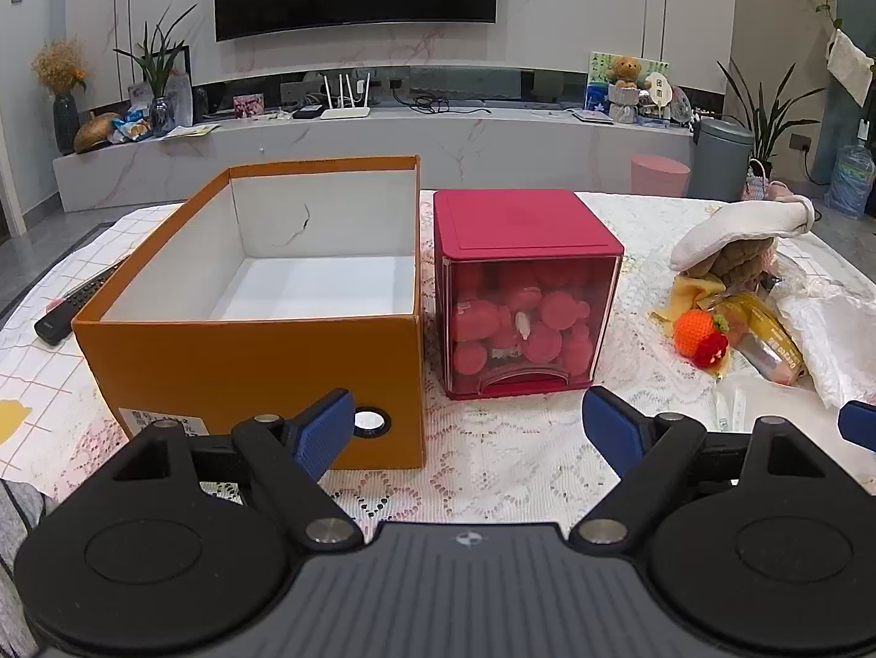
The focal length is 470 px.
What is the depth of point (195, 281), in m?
0.36
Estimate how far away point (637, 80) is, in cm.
177.9
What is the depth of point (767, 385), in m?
0.33
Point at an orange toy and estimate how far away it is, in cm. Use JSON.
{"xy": [696, 325], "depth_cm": 36.0}
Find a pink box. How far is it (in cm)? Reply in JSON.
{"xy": [526, 266], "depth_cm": 28.7}
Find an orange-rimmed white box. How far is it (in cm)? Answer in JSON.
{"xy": [277, 291], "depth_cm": 44.1}
